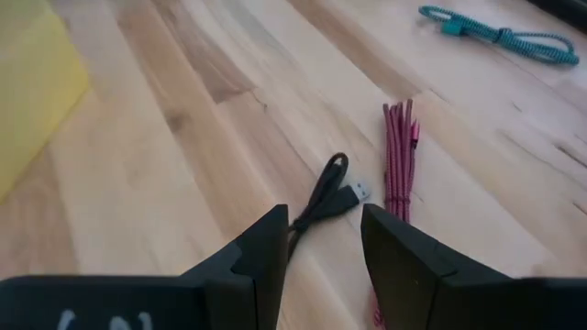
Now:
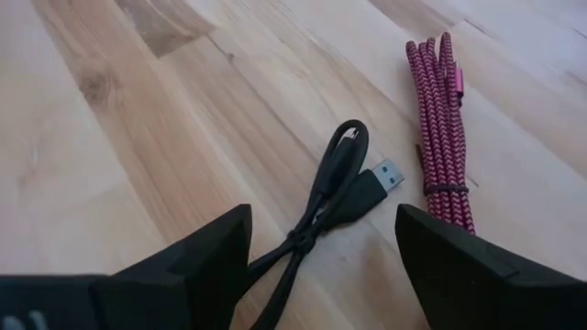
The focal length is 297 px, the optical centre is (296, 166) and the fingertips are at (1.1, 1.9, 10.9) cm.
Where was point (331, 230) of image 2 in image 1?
[320, 220]
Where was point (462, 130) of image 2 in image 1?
[413, 163]
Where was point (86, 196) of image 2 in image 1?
[168, 190]
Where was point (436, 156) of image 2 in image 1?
[393, 179]
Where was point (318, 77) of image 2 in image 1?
[323, 124]
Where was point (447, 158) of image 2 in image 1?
[398, 180]
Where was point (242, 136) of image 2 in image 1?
[270, 159]
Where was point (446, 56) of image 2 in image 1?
[408, 114]
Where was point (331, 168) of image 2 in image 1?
[324, 182]
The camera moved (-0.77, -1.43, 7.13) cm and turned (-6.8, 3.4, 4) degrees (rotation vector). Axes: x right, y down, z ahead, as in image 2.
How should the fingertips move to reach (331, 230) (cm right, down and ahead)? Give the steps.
In image 1: (320, 220)
Lens distortion: small
Without the rotation = (320, 220) rotated by (6.8, -3.4, -4) degrees = (305, 183)
Parallax in y = 183 - 230 = -47 px
Pixels from centre = 183 - 166 = 17 px
Depth = (focal length · move down - pixels from centre · move ahead) / parallax = (297 · (-1.43) - 17 · 7.13) / (-47) = (-424.71 - 121.21) / (-47) = -545.92 / (-47) = 11.6 cm
Right of the camera = (x - centre x) · depth / focal length = (331 - 296) · 11.6 / 297 = 1.4 cm
Down from the camera = (y - centre y) · depth / focal length = (230 - 166) · 11.6 / 297 = 2.5 cm
From the fingertips = (right, down, depth) - fingertips = (1.4, 2.5, 11.6) - (1.1, 1.9, 10.9) = (0.3, 0.6, 0.7) cm
Between the fingers? yes
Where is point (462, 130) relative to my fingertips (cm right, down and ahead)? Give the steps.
In image 1: (413, 163)
Lens distortion: small
Without the rotation = (413, 163) rotated by (6.8, -3.4, -4) degrees = (392, 121)
Parallax in x = 392 - 462 = -70 px
Pixels from centre = 392 - 296 = 96 px
Depth = (focal length · move right - pixels from centre · move ahead) / parallax = (297 · (-0.77) - 96 · 7.13) / (-70) = (-228.69 - 684.48) / (-70) = -913.17 / (-70) = 13.0 cm
Right of the camera = (x - centre x) · depth / focal length = (462 - 296) · 13.0 / 297 = 7.3 cm
Down from the camera = (y - centre y) · depth / focal length = (130 - 166) · 13.0 / 297 = -1.6 cm
From the fingertips = (right, down, depth) - fingertips = (7.3, -1.6, 13.0) - (1.1, 1.9, 10.9) = (6.2, -3.5, 2.1) cm
Between the fingers? no
